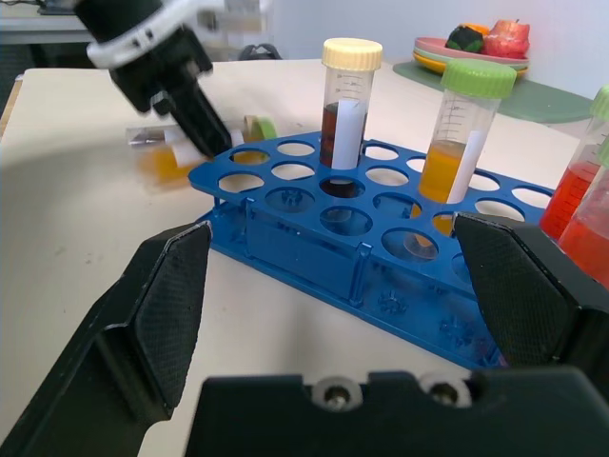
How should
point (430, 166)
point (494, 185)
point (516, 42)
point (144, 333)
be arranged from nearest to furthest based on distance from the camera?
point (144, 333) → point (430, 166) → point (494, 185) → point (516, 42)

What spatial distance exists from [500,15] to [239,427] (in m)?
0.852

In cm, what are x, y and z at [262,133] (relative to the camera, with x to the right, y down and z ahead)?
(-3.2, -7.9, 31.7)

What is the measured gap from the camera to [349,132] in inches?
9.38

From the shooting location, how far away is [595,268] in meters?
0.138

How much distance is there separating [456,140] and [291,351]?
140 millimetres

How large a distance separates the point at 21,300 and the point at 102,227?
0.229 ft

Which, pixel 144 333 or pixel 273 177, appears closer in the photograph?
pixel 144 333

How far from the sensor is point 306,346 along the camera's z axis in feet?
0.614

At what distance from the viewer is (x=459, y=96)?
0.613 feet

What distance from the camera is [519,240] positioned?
7.5cm

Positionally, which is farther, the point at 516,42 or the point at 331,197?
the point at 516,42

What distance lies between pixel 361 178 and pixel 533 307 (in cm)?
17.7

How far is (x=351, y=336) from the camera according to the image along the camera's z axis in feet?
0.636

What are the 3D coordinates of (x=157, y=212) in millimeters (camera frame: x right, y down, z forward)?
(-104, -11, 273)

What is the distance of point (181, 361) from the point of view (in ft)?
0.248

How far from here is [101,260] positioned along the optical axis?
0.229 m

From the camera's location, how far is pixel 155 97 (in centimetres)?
24.3

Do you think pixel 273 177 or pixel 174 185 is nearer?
pixel 273 177

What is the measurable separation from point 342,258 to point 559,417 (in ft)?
0.484

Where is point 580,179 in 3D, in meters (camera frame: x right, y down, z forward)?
(0.137, -0.023, 0.182)

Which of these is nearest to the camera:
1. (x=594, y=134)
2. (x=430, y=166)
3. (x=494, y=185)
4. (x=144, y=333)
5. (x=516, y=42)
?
(x=144, y=333)

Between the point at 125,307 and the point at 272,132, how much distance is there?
281 millimetres
